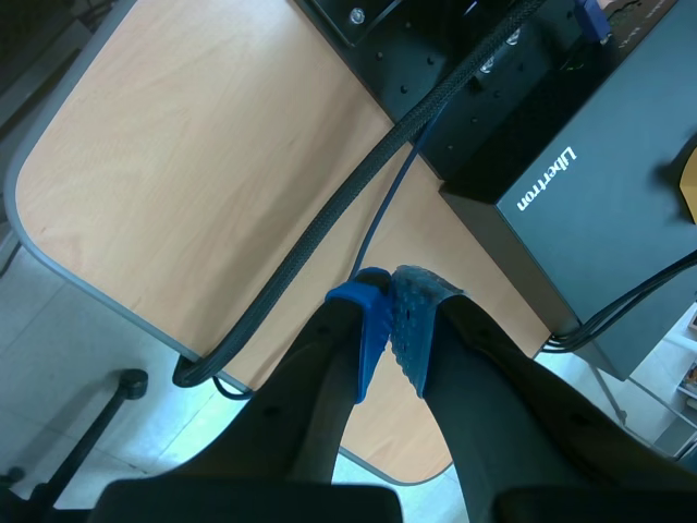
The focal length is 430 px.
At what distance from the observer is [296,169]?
0.317 metres

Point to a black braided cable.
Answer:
[350, 187]

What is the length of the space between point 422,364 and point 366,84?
25.9 cm

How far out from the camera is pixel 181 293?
31.4 centimetres

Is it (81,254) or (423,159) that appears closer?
(81,254)

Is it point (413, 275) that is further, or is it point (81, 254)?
point (81, 254)

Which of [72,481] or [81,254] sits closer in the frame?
[81,254]

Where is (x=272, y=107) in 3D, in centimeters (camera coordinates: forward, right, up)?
(29.9, -5.6, 11.4)

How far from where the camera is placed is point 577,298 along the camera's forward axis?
1.138 feet

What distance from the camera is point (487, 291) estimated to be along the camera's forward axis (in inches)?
16.14

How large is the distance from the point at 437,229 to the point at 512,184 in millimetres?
89

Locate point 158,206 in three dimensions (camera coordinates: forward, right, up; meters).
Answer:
(0.292, -0.133, 0.044)

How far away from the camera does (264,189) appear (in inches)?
12.31

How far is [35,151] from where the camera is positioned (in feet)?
0.852

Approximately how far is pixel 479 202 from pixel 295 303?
16.2 centimetres

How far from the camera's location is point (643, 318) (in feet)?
1.271

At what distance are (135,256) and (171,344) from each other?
0.238 ft

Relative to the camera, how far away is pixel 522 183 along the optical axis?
0.972 feet

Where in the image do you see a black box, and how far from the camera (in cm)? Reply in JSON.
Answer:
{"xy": [588, 163], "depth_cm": 31.1}
